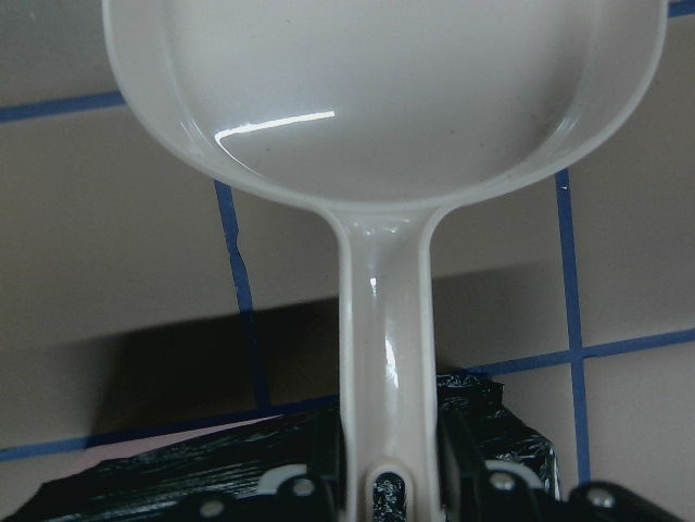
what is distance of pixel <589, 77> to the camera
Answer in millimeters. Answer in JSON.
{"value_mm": 227}
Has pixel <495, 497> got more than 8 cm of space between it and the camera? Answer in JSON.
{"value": true}
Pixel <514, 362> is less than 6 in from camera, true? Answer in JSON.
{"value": false}
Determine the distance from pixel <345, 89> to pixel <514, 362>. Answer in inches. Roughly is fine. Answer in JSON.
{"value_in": 9}
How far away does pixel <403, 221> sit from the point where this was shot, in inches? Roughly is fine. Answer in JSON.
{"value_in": 7}
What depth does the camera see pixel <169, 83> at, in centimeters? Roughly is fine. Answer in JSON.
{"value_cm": 22}
